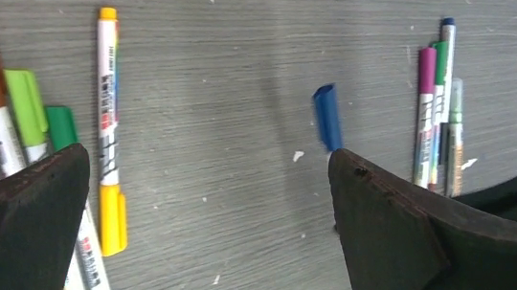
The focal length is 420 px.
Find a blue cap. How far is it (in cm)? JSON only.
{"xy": [325, 104], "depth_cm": 24.6}
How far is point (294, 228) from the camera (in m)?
0.31
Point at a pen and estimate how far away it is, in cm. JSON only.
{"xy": [111, 197], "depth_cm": 23.2}
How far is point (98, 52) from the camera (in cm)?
23.5
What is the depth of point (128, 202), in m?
0.25
